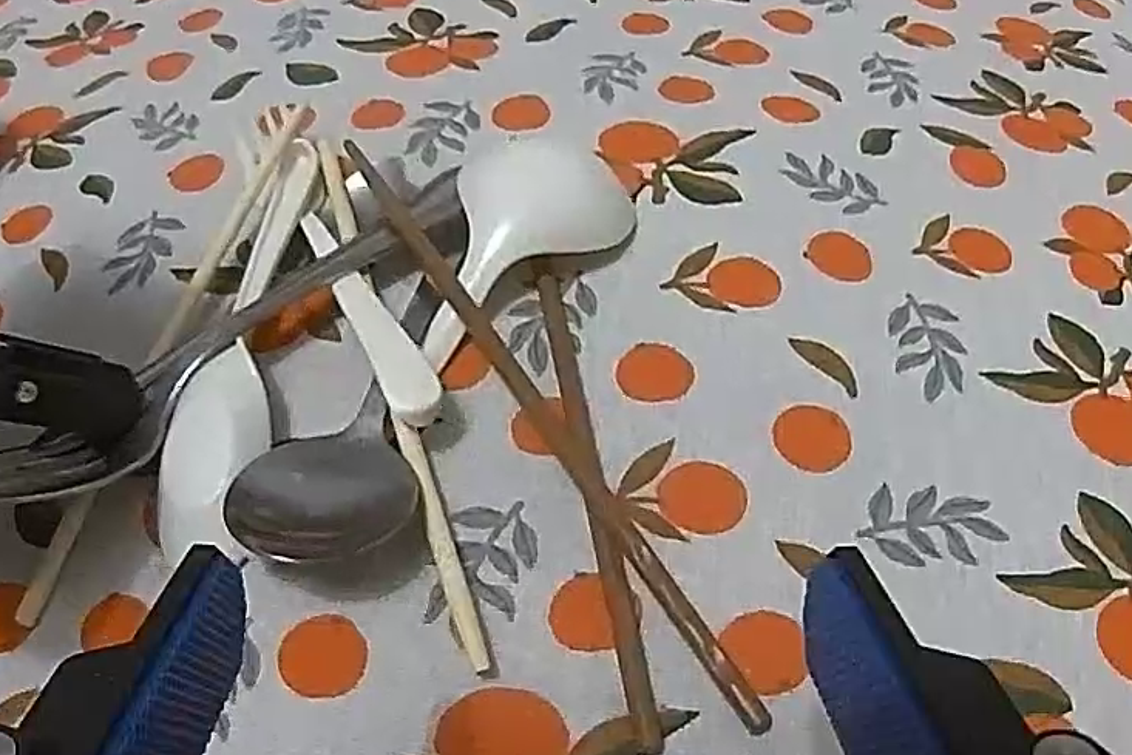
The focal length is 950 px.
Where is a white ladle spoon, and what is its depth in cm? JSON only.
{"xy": [533, 198], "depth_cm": 27.4}
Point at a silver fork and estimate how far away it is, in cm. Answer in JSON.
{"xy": [53, 463], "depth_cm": 23.1}
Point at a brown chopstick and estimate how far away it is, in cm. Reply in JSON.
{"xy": [542, 414], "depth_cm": 24.6}
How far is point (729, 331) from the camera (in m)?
0.264
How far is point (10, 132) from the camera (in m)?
0.356
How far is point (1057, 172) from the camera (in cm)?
30.7
